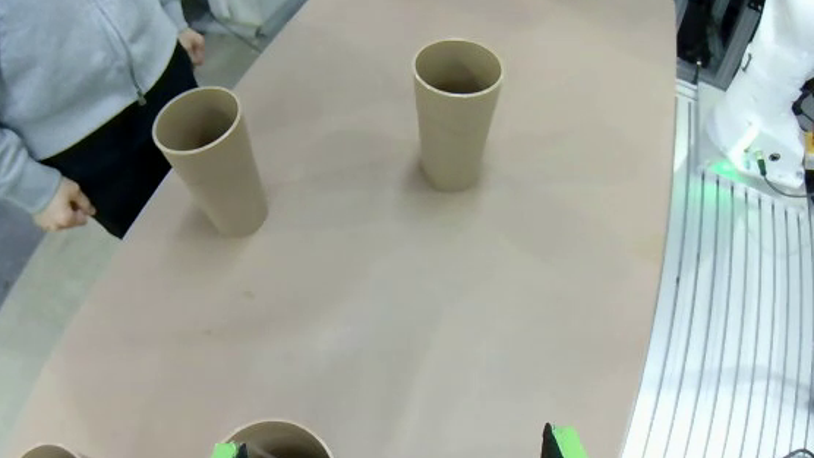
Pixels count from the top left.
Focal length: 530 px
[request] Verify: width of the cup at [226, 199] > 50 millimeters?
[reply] Yep.
